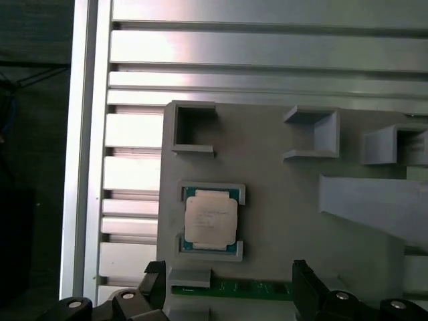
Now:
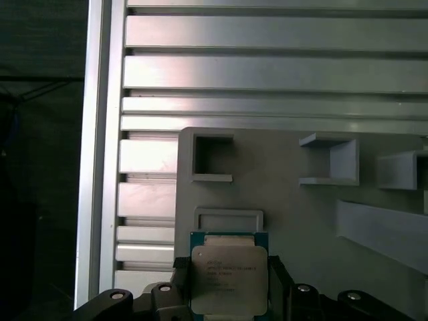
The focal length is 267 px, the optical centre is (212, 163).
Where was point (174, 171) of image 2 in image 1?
[160, 145]
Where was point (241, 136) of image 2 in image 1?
[224, 109]
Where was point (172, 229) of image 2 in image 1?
[157, 202]
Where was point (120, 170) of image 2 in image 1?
[106, 144]
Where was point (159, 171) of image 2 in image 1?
[145, 146]
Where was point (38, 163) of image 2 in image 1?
[36, 150]
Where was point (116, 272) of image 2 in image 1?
[102, 244]
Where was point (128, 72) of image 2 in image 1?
[115, 47]
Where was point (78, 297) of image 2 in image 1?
[65, 268]
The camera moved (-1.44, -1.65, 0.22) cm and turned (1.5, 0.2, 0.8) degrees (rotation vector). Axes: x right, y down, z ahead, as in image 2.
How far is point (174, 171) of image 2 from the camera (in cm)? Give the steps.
Match in image 1: (160, 145)
Lens distortion: small
Corrected for the turn = (160, 145) rotated by (-1.5, -0.2, -0.8) degrees = (159, 153)
Disparity in y = 153 - 171 = -18 px
Pixels from centre = 153 - 163 = -10 px
Depth = (focal length · move down - pixels from centre · move ahead) / disparity = (267 · (-1.65) - (-10) · 0.22) / (-18) = (-440.55 - (-2.2)) / (-18) = -438.35 / (-18) = 24.4 cm
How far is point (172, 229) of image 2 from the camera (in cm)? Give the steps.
Match in image 1: (157, 202)
Lens distortion: small
Corrected for the turn = (157, 202) rotated by (-1.5, -0.2, -0.8) degrees = (156, 210)
Disparity in y = 210 - 229 = -19 px
Pixels from centre = 210 - 163 = 47 px
Depth = (focal length · move down - pixels from centre · move ahead) / disparity = (267 · (-1.65) - 47 · 0.22) / (-19) = (-440.55 - 10.34) / (-19) = -450.89 / (-19) = 23.7 cm
